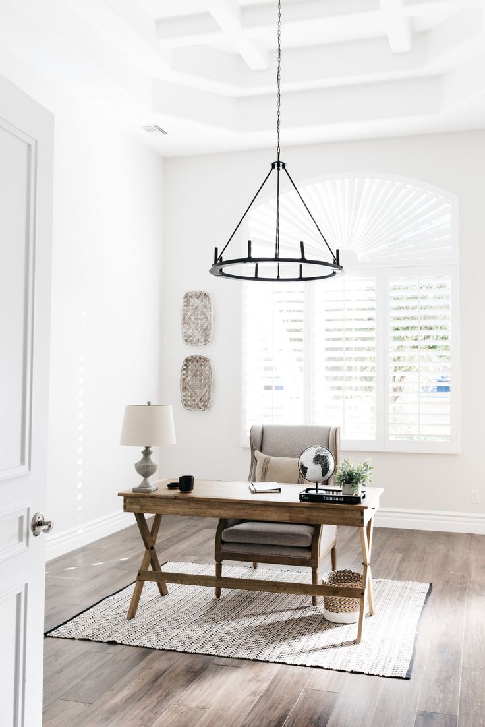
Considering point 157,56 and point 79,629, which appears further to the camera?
point 157,56

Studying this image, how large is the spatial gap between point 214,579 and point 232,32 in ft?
12.2

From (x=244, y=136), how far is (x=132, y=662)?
4.57 m

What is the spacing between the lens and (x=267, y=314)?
643cm

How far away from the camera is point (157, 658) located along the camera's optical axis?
10.2ft

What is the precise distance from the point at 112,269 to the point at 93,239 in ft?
1.28

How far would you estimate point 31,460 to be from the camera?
1982 millimetres

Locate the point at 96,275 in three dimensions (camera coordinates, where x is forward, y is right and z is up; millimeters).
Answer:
(5508, -1189, 714)

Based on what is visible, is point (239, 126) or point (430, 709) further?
point (239, 126)

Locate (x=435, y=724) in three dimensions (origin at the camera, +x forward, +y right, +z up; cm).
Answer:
(253, 72, -135)

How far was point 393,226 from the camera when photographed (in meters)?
6.13

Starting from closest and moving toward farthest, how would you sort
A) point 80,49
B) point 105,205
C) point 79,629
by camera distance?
point 79,629 < point 80,49 < point 105,205

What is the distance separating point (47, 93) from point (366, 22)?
2.33m

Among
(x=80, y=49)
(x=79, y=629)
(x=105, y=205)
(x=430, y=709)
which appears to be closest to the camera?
(x=430, y=709)

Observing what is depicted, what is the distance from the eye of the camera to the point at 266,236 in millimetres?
6590

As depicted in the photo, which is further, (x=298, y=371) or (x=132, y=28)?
(x=298, y=371)

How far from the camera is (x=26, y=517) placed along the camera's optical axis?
6.37ft

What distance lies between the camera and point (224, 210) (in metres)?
6.60

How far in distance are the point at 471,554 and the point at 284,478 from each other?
1.75 metres

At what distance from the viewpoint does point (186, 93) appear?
570cm

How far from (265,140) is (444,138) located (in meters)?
1.60

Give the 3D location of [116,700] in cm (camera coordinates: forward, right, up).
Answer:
(273, -51, -136)

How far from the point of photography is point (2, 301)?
185cm
